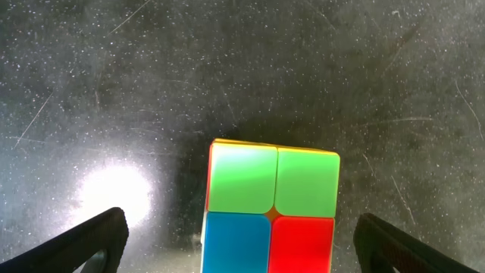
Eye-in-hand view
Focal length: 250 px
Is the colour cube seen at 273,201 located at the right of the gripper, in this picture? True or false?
True.
